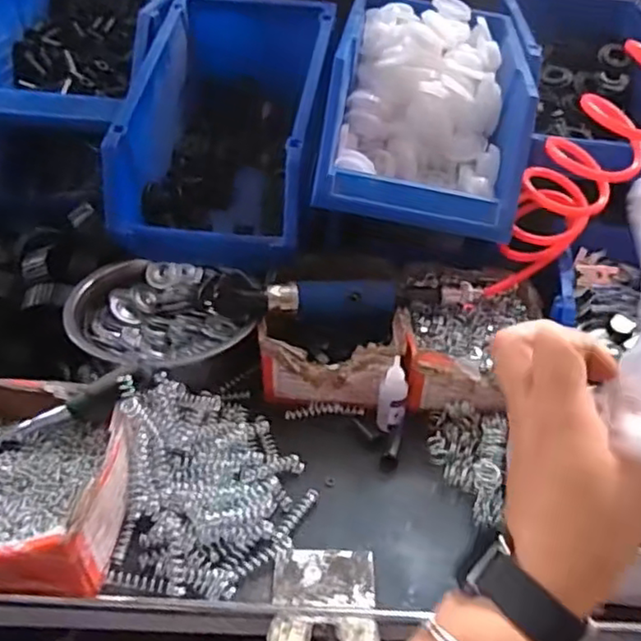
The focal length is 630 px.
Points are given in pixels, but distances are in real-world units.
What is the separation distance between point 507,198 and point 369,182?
13.4 cm

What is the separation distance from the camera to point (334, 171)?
599 millimetres

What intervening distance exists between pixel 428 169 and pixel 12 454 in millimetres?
487

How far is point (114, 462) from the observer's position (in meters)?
0.481

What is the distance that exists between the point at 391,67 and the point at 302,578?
51.1 centimetres

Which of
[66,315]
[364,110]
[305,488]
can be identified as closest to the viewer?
[305,488]

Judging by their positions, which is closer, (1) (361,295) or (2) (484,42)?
(1) (361,295)

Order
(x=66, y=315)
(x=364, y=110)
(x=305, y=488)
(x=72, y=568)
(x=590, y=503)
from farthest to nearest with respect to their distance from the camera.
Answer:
(x=364, y=110) > (x=66, y=315) > (x=305, y=488) > (x=72, y=568) > (x=590, y=503)

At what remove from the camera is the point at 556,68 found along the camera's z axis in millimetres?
830

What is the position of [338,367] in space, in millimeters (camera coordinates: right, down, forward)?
(19, 43, 588)

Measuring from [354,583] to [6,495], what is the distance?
276 millimetres

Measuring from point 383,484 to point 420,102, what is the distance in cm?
39.0

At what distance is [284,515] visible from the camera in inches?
20.60

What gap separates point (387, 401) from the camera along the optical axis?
1.925 ft

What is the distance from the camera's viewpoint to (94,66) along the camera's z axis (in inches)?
31.91

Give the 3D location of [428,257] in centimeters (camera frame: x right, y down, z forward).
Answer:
(13.5, -7.9, 77.3)

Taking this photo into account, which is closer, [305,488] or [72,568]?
[72,568]

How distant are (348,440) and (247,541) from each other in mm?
137

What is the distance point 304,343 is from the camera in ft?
2.129

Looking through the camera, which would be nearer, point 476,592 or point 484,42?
point 476,592

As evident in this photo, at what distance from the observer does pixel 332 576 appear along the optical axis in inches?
19.18

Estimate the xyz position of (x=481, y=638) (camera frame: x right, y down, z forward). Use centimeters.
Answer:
(7.4, 14.4, 29.2)

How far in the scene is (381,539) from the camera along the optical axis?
0.518m
